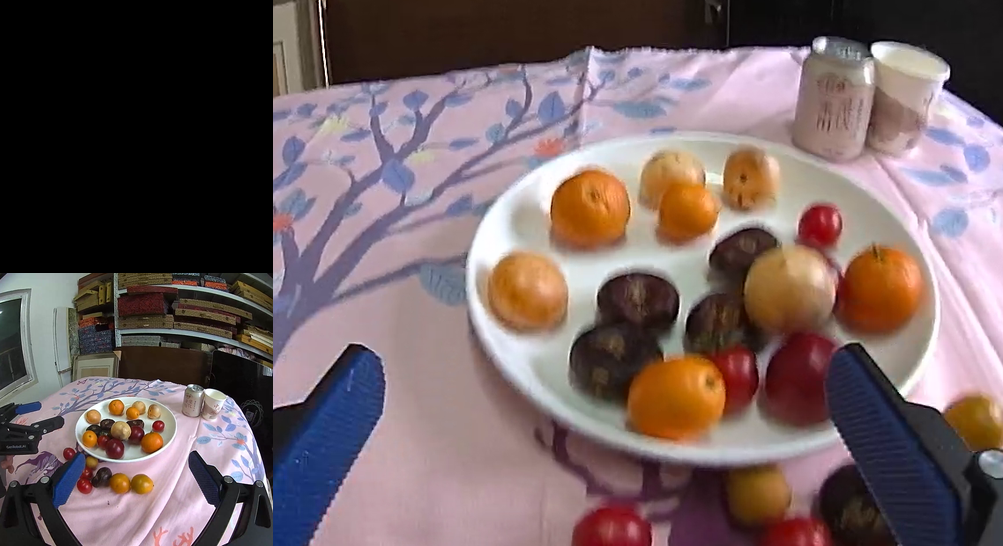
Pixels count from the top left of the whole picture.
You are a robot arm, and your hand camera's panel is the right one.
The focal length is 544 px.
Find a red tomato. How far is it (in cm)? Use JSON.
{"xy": [612, 538], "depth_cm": 16.5}
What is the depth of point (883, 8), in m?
1.083
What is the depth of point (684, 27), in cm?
115.2
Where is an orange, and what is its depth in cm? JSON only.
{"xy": [676, 398], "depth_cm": 19.2}
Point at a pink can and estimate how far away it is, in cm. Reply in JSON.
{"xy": [834, 97], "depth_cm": 39.8}
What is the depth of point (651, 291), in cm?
26.8
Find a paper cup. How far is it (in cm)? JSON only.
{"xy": [908, 97], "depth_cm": 39.3}
